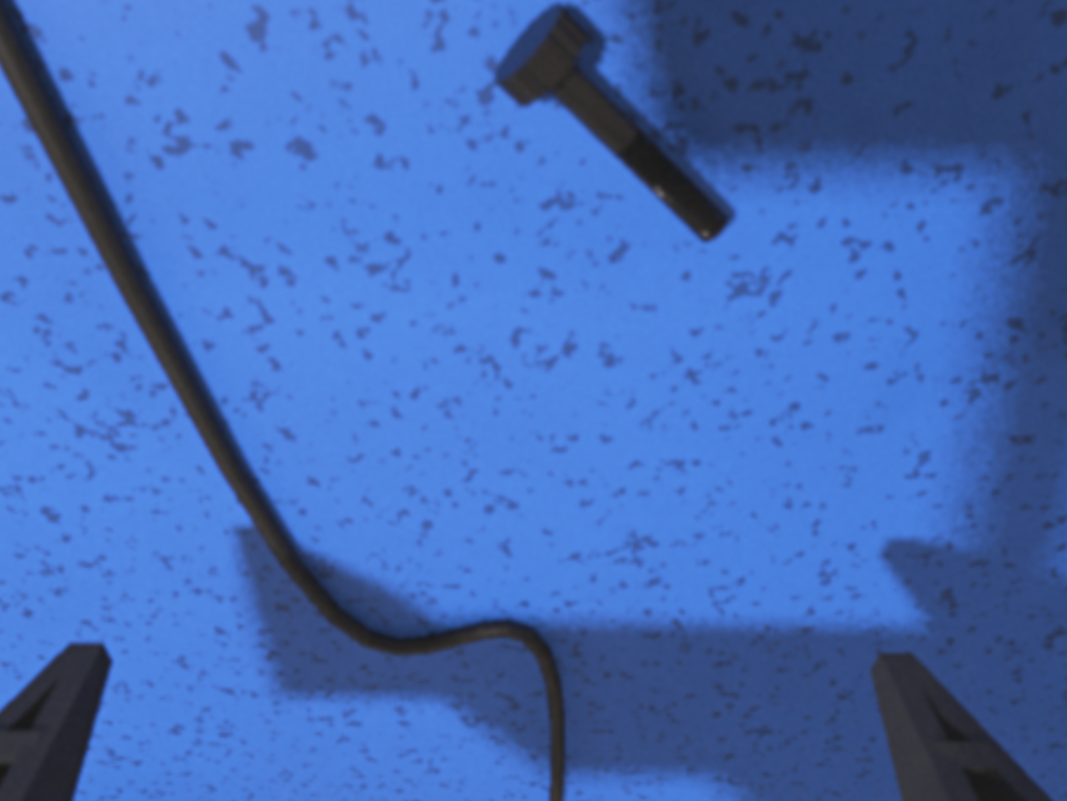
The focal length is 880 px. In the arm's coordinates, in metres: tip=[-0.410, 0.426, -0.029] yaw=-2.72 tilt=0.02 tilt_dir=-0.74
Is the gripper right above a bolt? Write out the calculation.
Bolt: pixel (557, 74)
Where the gripper would land: (498, 483)
Offset right in the image ≈ 0.005 m
Offset up in the image ≈ 0.066 m
Image right, in the arm's axes = (cos(yaw), sin(yaw)) = (cos(-2.72), sin(-2.72)) = (-0.912, -0.409)
Image up, in the arm's axes = (-sin(yaw), cos(yaw)) = (0.409, -0.912)
Move = offset right × image right + offset up × image up = 0.005 × (-0.912, -0.409) + 0.066 × (0.409, -0.912) = (0.022, -0.062) m
Target = tip + move = (-0.410, 0.426) + (0.022, -0.062) = (-0.388, 0.364) m
Length of the move = √(0.022² + (-0.062)²) = 0.066 m
Lined up (within 0.02 m)? 0.066 ≥ 0.02, so no
